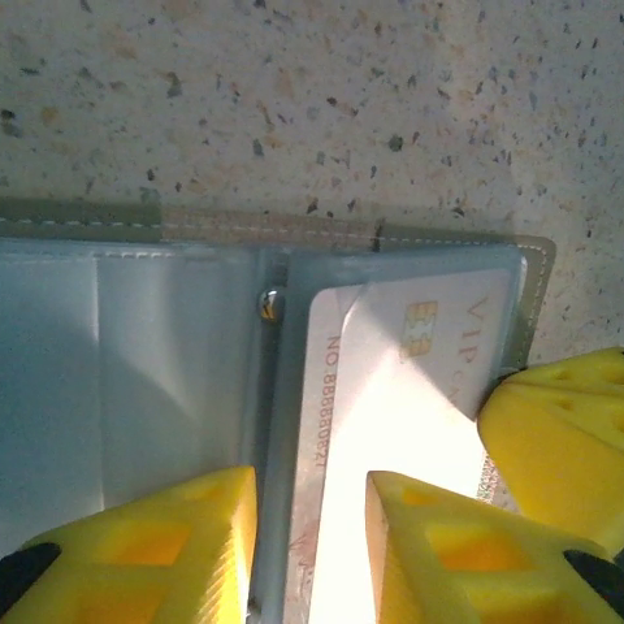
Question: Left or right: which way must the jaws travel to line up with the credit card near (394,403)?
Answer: right

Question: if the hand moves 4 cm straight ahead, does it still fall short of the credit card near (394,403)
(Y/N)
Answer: N.

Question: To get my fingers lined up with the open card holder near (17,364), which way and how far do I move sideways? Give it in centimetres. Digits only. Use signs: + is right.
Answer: -4

